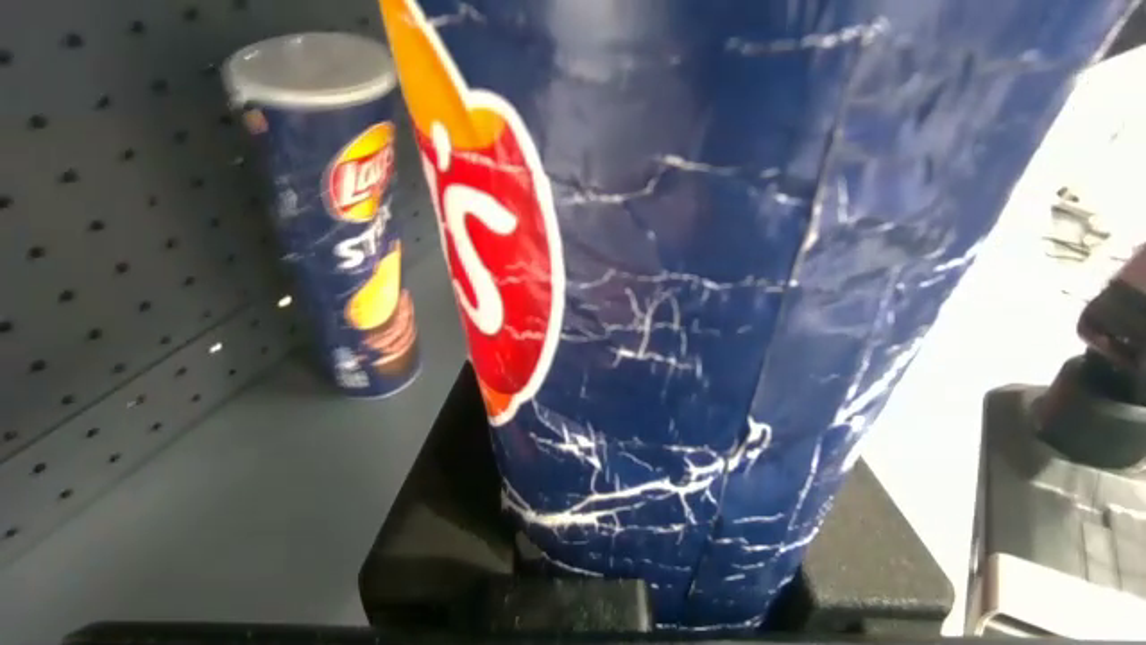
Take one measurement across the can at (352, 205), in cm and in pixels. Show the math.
Actual span ~ 20.7 cm
Edge pixels: (296, 35), (411, 380)
Span in the image = sqrt((411 - 296)**2 + (380 - 35)**2) = 364 px
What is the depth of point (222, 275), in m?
0.33
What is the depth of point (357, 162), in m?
0.27
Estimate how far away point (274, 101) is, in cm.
24.1
